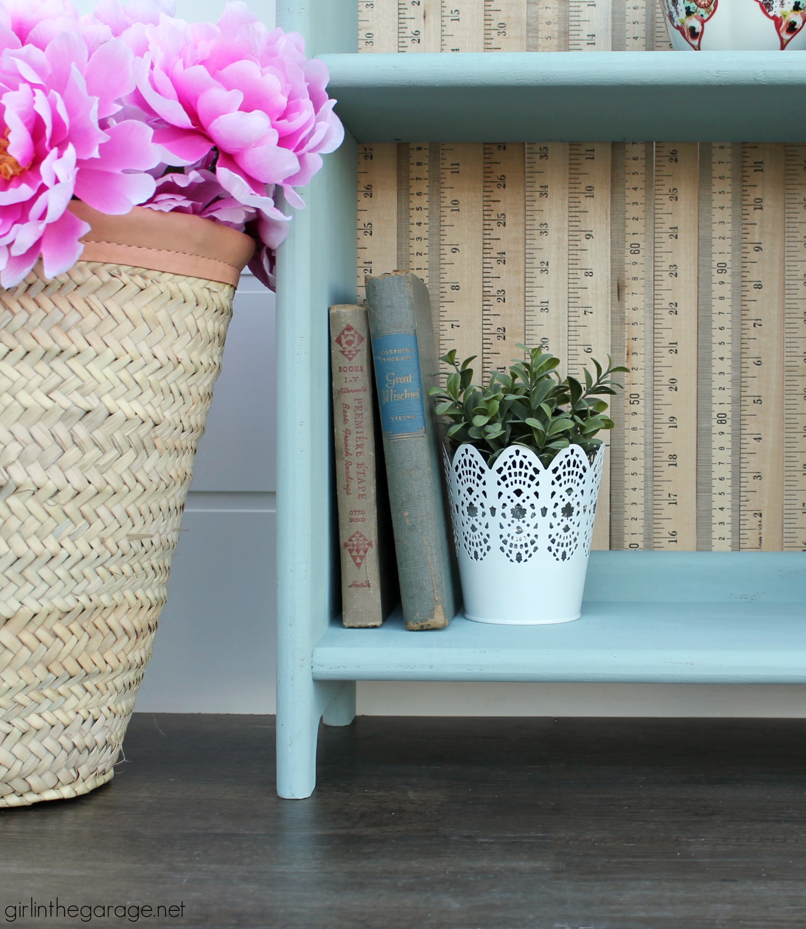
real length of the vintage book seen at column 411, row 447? 212 mm.
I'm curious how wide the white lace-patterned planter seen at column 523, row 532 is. 105 mm.
